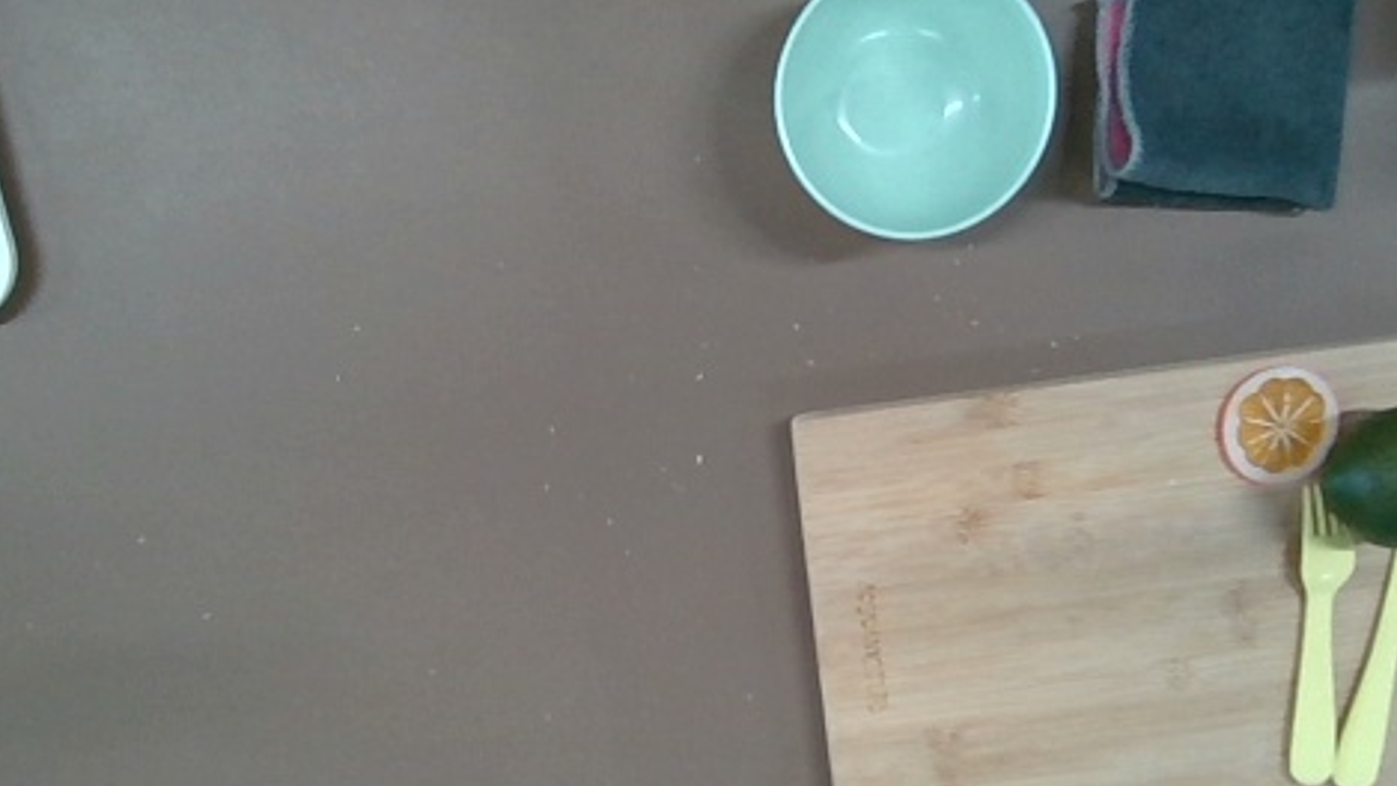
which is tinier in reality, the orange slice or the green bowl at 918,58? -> The orange slice.
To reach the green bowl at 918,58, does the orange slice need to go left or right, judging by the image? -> Left.
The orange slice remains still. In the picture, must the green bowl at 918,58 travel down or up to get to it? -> Down.
